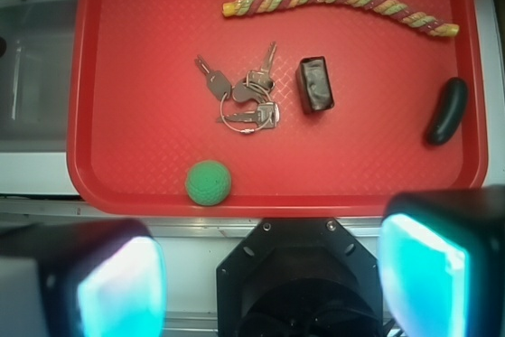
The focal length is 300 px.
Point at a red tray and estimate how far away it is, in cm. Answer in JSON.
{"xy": [145, 20], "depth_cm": 30.8}
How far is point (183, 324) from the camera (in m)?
0.292
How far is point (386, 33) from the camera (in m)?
0.308
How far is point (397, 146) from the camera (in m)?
0.299
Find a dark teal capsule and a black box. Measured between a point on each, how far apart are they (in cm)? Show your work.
Dark teal capsule: at (447, 111), depth ≈ 28.5 cm
Black box: at (316, 82), depth ≈ 26.3 cm
Offset in the image plane ≈ 13.4 cm
Depth offset = 28.5 - 26.3 = 2.2 cm
Distance = √(offset in the image plane² + depth offset²) = √(13.4² + 2.2²) = 13.6 cm
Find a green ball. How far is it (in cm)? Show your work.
Location: (208, 182)
Edge pixels: (185, 183), (230, 183)
Apparent size = 230 - 185 = 45 px
Real size ≈ 4.1 cm
Depth = focal length × real size / apparent size = 300 × 4.1 / 45 = 27.3 cm
